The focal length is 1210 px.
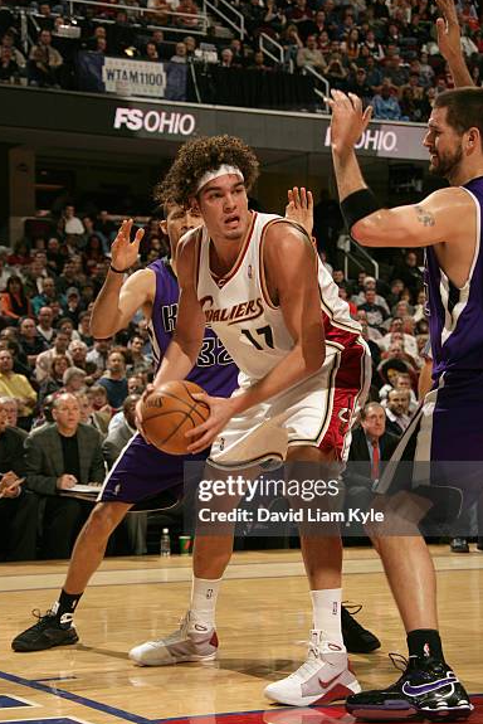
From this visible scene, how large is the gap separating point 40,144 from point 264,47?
4382mm

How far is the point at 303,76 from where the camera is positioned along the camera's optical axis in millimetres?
19812

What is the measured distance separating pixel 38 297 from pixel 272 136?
6018 millimetres

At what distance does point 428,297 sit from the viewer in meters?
4.11

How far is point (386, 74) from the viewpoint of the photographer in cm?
2131

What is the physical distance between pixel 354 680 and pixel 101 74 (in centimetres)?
1468

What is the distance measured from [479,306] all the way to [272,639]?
243cm

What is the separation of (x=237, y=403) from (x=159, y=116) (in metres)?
14.6

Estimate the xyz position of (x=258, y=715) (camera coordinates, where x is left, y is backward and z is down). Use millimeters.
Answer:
(-57, -4070, 1187)

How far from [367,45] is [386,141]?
2650 millimetres

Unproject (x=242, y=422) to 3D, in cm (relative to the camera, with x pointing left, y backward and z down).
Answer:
(0, -492, 24)

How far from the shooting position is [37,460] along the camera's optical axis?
361 inches

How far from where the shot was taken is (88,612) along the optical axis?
6.60 m

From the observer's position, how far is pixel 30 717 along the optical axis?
4.04 m

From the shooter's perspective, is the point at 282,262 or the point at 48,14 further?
the point at 48,14

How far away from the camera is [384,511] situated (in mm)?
4067

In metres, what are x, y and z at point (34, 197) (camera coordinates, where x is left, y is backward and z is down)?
(3.88, -22.81, -3.09)

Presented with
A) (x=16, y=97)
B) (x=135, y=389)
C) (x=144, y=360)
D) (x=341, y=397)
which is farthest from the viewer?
(x=16, y=97)

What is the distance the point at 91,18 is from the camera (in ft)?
60.4

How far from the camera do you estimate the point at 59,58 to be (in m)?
17.7

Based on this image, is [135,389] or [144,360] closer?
[135,389]

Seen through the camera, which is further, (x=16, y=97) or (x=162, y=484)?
(x=16, y=97)

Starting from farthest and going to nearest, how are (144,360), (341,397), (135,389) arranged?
(144,360), (135,389), (341,397)
